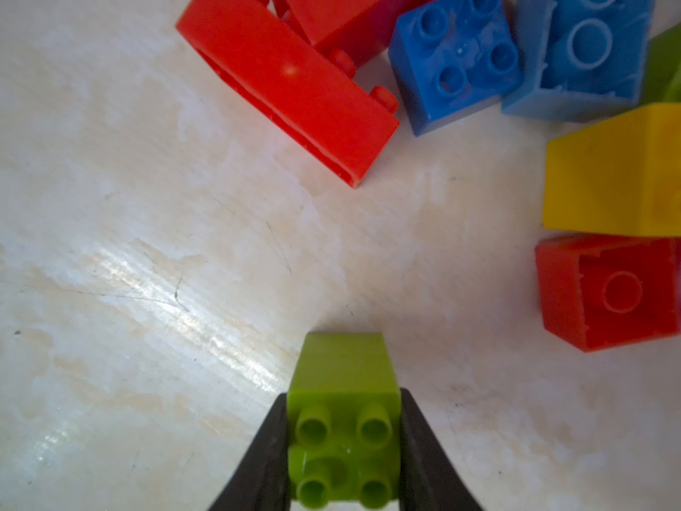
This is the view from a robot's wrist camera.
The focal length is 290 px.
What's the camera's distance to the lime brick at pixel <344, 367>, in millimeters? Approx. 93 millimeters
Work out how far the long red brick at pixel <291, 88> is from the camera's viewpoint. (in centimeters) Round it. Approx. 8 centimeters
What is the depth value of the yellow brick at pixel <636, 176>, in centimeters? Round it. Approx. 8 centimeters
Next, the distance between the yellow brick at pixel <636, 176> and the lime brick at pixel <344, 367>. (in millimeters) Approx. 97 millimeters
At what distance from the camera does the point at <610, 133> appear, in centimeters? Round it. Approx. 8 centimeters
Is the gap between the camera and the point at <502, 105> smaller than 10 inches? Yes
